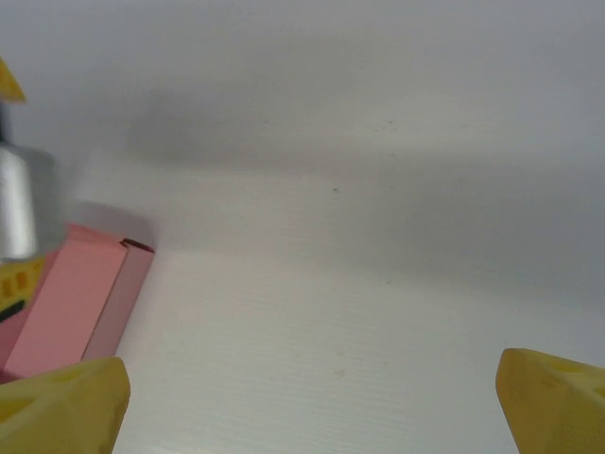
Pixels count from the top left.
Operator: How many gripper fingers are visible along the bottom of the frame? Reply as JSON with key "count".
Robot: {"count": 2}
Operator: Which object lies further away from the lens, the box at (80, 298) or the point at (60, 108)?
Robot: The point at (60, 108).
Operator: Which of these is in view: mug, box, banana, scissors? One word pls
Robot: box
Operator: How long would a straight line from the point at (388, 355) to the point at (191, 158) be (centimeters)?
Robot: 23.1 cm.
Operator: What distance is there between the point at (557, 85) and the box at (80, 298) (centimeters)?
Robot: 41.1 cm.
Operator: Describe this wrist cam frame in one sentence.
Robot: A mostly bare white surface with a pink box at the left, a blurry silver-grey object in front of it, and yellow gripper fingers at the bottom corners.
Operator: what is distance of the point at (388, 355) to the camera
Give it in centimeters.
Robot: 24.5 cm.
